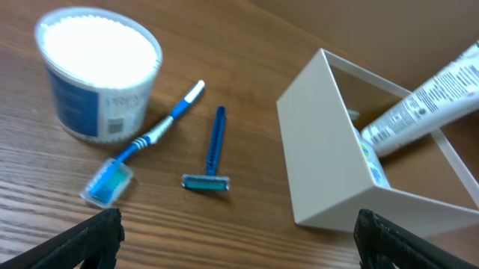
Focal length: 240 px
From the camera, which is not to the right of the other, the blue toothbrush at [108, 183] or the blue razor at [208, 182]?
the blue toothbrush
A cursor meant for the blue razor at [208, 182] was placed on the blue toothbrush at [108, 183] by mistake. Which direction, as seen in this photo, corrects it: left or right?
right
